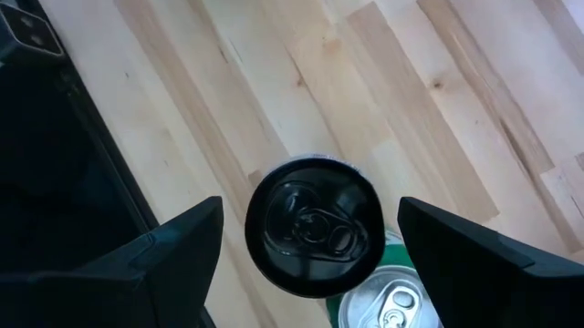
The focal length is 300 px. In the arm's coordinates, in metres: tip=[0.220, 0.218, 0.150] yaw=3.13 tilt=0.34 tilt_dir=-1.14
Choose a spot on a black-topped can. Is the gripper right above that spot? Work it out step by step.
Black-topped can: at (315, 226)
Where the gripper would land: (321, 208)
Offset right in the picture ~ -0.002 m
Offset up in the picture ~ -0.008 m
Picture right, in the arm's axes = (cos(yaw), sin(yaw)) = (cos(3.13), sin(3.13)) = (-1.000, 0.012)
Picture up, in the arm's axes = (-sin(yaw), cos(yaw)) = (-0.012, -1.000)
Move = offset right * picture right + offset up * picture up = -0.002 * (-1.000, 0.012) + (-0.008) * (-0.012, -1.000) = (0.002, 0.008) m
Goal = tip + move = (0.220, 0.218) + (0.002, 0.008) = (0.222, 0.226) m
Distance to move = sqrt(0.002**2 + 0.008**2) = 0.008 m
Lined up (within 0.02 m)? 0.008 < 0.02, so yes
